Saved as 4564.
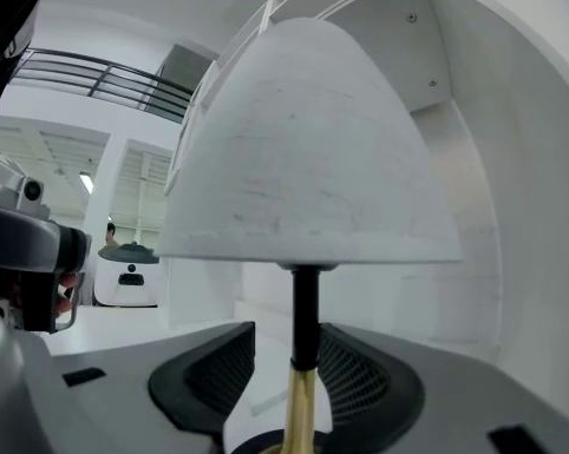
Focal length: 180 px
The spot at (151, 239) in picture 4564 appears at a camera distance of 4.862 meters.
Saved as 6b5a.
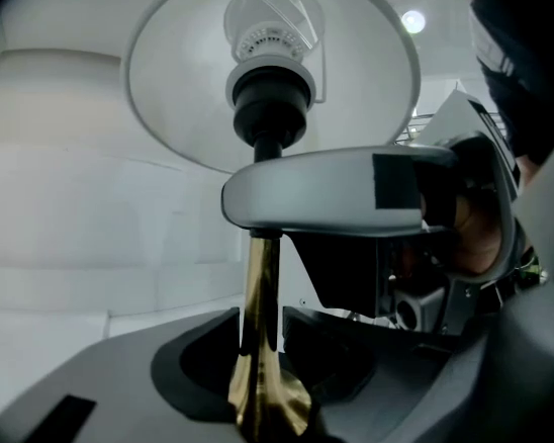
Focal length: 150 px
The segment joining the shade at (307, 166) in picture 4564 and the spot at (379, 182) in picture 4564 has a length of 0.035 meters.
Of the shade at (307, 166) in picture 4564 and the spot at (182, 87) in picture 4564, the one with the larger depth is the spot at (182, 87) in picture 4564.
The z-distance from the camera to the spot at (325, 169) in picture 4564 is 0.073 meters.
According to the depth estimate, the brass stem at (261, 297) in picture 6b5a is 0.080 meters from the camera.
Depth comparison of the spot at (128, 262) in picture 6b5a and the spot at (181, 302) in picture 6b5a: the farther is the spot at (181, 302) in picture 6b5a.
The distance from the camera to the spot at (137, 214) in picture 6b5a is 0.207 meters.
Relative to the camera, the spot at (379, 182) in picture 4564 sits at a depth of 0.077 meters.
